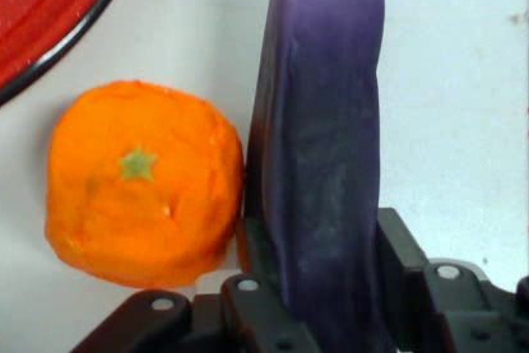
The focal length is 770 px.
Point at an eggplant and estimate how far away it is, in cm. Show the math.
Pixel: (325, 157)
Opposite edges: (253, 122), (379, 119)
Size in pixels = √((379 − 253)² + (122 − 119)²) = 126 px
Real size ≈ 3.2 cm
Distance from the camera = focal length × real size ÷ size in pixels = 770 × 3.2 ÷ 126 = 19.6 cm
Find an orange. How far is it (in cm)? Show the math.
Pixel: (145, 184)
Opposite edges: (118, 285), (164, 87)
Size in pixels = √((164 − 118)² + (285 − 87)²) = 203 px
Real size ≈ 5.4 cm
Distance from the camera = focal length × real size ÷ size in pixels = 770 × 5.4 ÷ 203 = 20.5 cm
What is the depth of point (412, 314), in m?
0.160
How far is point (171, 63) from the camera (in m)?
0.248
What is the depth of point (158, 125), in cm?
19.8
